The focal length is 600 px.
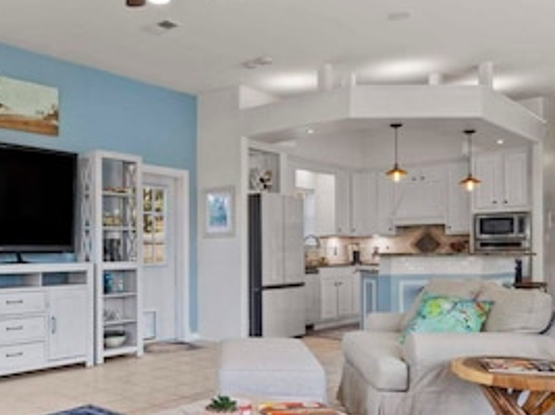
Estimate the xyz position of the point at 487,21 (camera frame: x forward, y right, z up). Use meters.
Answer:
(5.26, 1.61, 1.47)

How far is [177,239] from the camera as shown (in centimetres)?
681

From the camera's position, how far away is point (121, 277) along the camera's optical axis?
5764mm

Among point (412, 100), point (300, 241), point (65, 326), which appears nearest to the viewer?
point (65, 326)

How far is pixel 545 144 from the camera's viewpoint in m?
7.87

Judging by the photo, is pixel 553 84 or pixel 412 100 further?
pixel 553 84

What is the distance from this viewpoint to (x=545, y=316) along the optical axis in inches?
137

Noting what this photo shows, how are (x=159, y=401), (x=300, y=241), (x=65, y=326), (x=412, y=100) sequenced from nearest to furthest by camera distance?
(x=159, y=401), (x=65, y=326), (x=412, y=100), (x=300, y=241)

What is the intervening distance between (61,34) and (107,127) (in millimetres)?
1280

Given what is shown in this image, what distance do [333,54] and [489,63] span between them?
1.56 m

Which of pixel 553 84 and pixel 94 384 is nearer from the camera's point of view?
pixel 94 384

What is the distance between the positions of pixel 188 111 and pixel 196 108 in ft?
0.46

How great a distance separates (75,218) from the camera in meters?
5.26

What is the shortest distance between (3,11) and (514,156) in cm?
633

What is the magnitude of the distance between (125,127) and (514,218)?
4980mm

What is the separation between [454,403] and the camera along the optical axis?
3.25m

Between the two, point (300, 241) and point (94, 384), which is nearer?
point (94, 384)

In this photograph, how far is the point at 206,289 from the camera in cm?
682

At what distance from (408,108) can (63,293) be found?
3.61 m

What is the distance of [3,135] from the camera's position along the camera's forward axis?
198 inches

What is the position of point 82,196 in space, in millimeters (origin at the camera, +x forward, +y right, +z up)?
(5362, -1843, 106)

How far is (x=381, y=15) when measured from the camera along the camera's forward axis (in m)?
4.98

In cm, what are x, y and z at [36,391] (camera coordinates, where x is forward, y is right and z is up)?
(412, -180, -137)
